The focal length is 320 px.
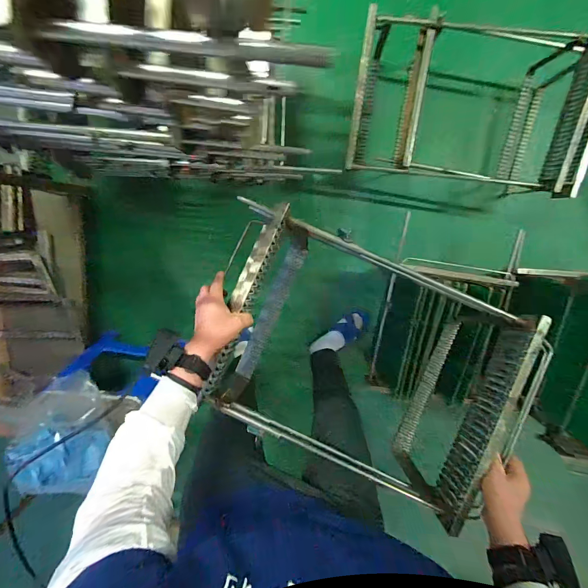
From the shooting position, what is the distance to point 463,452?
57.3 centimetres

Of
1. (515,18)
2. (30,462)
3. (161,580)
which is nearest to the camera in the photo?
(161,580)

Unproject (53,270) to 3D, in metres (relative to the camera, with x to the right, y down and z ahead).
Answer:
(-0.813, -0.079, 1.068)

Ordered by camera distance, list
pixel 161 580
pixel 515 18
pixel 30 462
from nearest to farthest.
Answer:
pixel 161 580 → pixel 30 462 → pixel 515 18

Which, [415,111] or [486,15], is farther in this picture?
[486,15]

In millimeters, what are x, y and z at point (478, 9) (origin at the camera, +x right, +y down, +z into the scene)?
(665, -1028, 1141)

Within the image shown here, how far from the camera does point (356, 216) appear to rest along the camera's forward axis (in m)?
1.177

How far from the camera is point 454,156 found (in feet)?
4.208

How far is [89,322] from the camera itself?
3.771ft

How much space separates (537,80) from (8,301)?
193.3 centimetres

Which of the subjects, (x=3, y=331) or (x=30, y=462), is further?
(x=3, y=331)

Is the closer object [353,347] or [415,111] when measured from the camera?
[415,111]

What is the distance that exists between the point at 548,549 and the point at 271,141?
103.9cm

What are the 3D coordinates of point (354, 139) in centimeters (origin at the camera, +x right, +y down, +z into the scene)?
(17.4, -44.8, 91.3)

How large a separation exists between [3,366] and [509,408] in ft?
5.068

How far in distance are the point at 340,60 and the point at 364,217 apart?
649 millimetres

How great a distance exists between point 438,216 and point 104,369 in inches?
52.52

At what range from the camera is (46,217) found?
1.045 metres

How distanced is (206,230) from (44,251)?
526 millimetres

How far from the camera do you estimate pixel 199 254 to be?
45.89 inches

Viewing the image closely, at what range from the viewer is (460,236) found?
117.0 centimetres

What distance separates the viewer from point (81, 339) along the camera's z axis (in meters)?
1.146

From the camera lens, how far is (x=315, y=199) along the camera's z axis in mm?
1168
